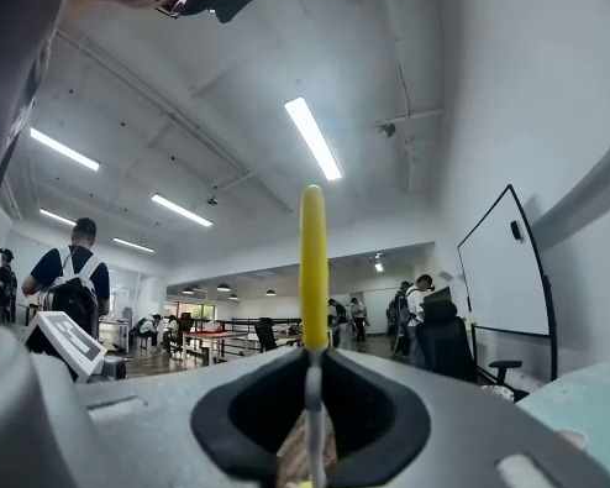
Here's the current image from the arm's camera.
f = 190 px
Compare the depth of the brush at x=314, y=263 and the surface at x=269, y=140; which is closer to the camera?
brush at x=314, y=263

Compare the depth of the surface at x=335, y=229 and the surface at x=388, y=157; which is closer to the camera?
surface at x=388, y=157

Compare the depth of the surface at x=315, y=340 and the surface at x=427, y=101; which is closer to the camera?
surface at x=315, y=340

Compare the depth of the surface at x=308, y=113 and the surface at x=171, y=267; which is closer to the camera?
surface at x=308, y=113

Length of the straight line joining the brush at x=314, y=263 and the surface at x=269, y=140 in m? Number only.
3.03

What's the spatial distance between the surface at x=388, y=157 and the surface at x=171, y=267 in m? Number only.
7.21

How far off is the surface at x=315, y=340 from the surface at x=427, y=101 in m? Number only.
2.70

